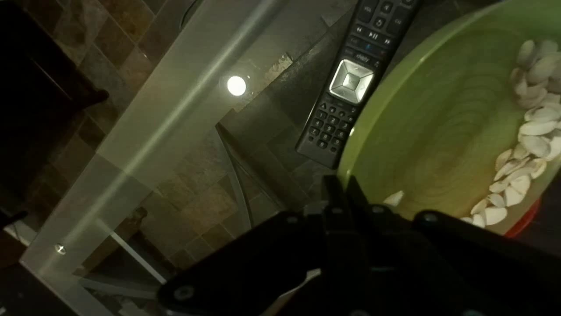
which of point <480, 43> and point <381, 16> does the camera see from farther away point <381, 16>
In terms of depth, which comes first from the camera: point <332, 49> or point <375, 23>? point <375, 23>
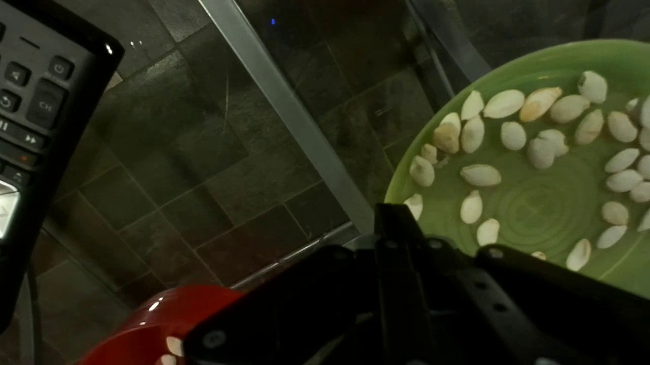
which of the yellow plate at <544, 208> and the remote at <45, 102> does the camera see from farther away yellow plate
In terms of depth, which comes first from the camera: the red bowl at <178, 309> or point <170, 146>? red bowl at <178, 309>
